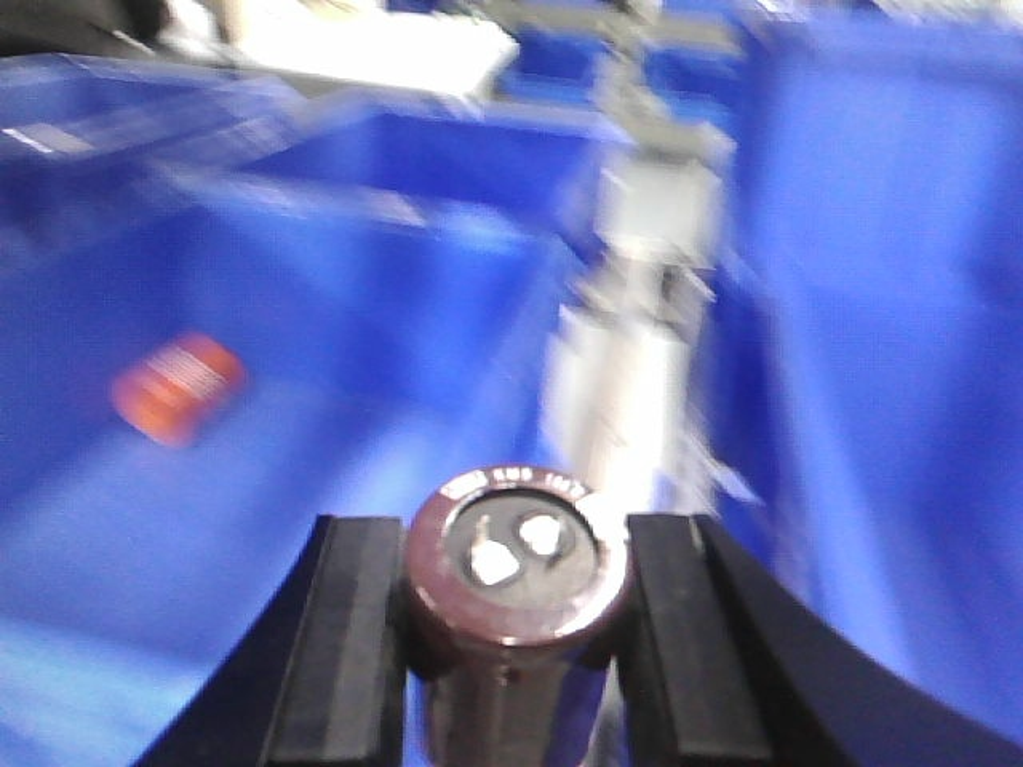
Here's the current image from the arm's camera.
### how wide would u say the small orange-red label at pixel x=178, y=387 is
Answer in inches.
2.4 inches.

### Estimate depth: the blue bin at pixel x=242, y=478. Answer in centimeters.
55.6 centimeters.

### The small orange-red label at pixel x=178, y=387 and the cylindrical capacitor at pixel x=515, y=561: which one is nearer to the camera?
The cylindrical capacitor.

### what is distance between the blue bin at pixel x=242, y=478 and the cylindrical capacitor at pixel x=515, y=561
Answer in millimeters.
496 millimeters.

